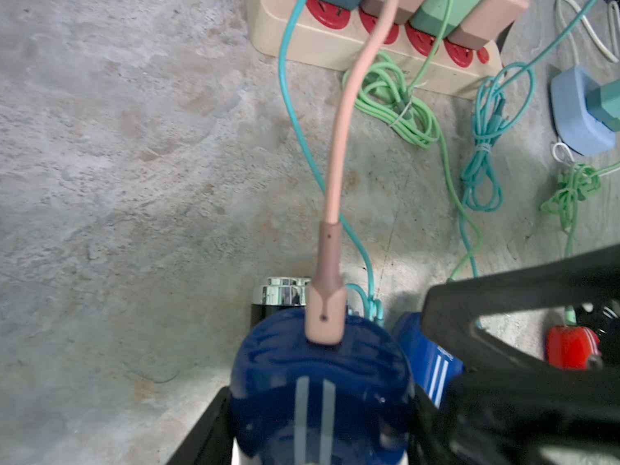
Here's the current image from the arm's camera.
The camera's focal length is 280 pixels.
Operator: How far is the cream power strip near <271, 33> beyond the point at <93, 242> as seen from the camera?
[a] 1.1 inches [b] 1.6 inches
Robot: b
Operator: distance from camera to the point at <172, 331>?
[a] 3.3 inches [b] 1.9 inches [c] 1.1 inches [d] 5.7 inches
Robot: d
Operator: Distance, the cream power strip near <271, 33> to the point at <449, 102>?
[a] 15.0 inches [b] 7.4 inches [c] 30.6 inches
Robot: b
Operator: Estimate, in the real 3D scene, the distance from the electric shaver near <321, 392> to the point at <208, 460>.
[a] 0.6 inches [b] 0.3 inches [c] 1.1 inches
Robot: c
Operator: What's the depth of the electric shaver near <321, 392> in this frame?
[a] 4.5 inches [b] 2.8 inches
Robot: b
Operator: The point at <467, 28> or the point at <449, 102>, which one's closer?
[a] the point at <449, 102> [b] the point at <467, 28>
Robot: b
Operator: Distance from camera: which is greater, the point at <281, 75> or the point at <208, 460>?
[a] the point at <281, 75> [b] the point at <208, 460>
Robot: a
